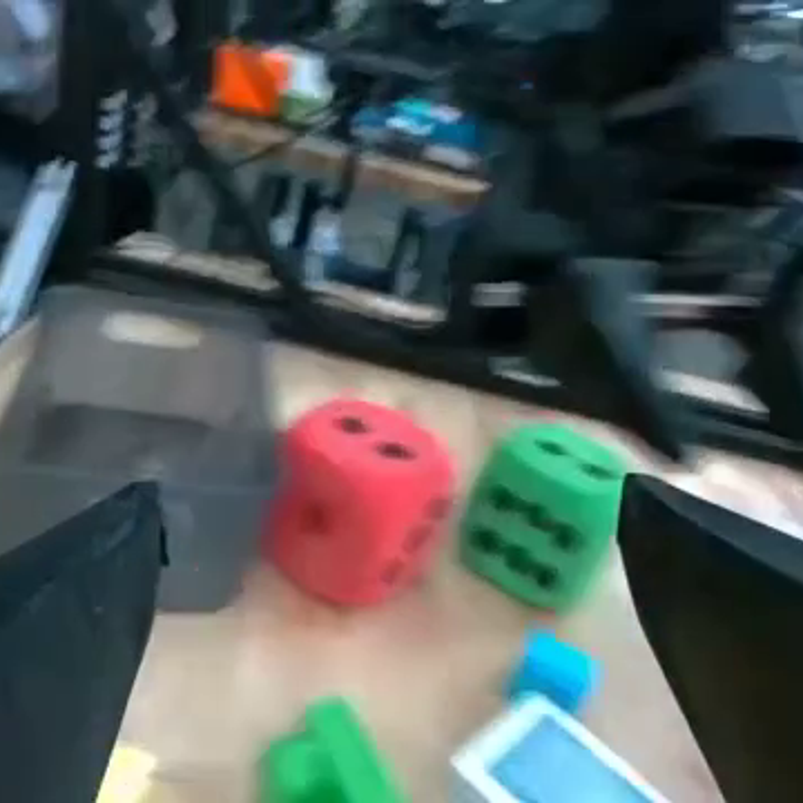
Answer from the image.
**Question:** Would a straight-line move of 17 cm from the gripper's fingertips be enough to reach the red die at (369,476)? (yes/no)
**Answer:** no

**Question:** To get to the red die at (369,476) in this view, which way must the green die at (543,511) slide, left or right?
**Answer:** left

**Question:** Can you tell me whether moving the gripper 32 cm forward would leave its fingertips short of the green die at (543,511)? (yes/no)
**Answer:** no

